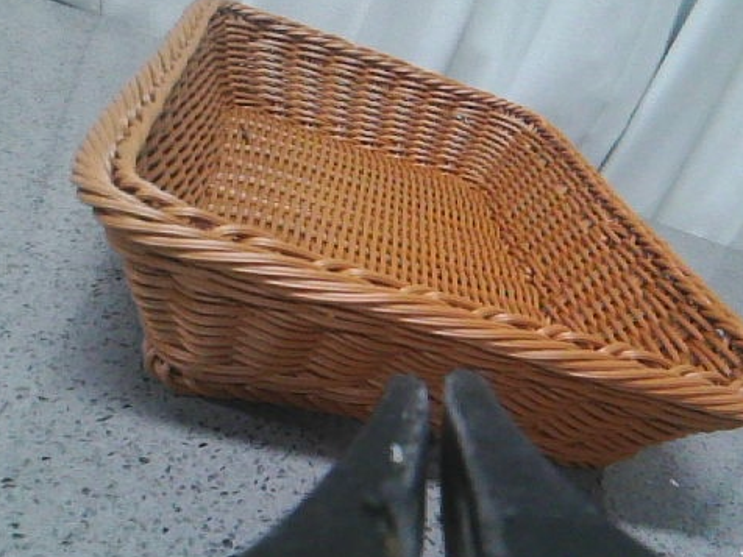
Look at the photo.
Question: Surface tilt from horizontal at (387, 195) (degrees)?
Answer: About 2°

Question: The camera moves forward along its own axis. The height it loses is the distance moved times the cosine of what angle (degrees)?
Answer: About 65°

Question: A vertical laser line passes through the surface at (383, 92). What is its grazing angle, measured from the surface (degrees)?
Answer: About 17°

